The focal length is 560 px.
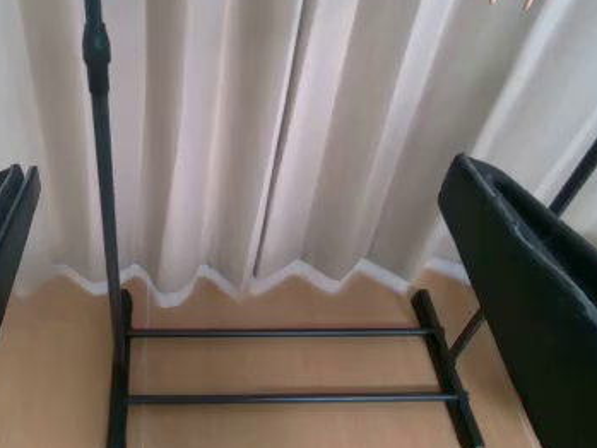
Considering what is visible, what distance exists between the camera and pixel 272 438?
1.215m

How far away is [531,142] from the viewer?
1293 mm

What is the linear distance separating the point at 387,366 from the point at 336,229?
0.345 metres

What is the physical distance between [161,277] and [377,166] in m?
0.566

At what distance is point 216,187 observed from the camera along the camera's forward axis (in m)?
1.229

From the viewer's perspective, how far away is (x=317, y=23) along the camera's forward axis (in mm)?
913

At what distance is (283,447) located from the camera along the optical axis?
120.8 centimetres

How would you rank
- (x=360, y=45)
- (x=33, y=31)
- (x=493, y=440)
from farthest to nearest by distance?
(x=493, y=440) → (x=360, y=45) → (x=33, y=31)

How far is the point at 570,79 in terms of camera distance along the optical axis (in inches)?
46.25

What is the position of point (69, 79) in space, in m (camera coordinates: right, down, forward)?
(-0.405, -0.257, 0.931)

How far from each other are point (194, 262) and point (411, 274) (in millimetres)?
568

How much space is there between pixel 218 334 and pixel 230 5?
0.769m

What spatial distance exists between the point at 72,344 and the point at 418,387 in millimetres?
812

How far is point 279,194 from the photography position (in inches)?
47.15

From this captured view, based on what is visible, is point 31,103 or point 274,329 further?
point 274,329

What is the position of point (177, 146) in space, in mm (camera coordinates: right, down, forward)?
(-232, -148, 1040)

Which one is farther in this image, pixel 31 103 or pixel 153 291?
pixel 153 291

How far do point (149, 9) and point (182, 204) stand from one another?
1.424ft

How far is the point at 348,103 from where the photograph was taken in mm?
1121

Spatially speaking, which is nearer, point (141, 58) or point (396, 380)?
point (141, 58)

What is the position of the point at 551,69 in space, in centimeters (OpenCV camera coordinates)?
(48.3, -30.3, 117.6)

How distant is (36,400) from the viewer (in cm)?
115.3

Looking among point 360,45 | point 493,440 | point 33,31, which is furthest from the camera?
point 493,440
